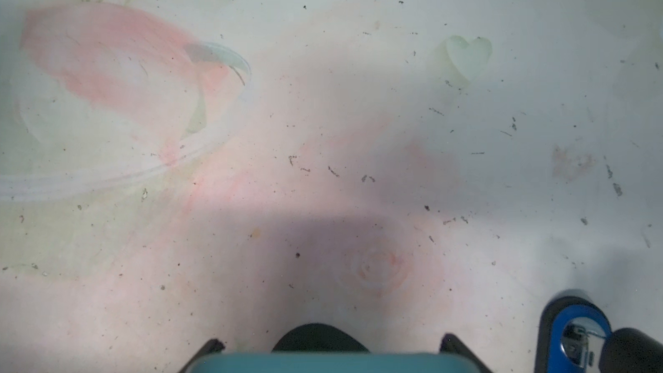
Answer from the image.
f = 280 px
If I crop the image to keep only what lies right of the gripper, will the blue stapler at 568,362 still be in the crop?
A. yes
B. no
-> A
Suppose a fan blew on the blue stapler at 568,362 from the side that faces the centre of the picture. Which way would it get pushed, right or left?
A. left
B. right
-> B
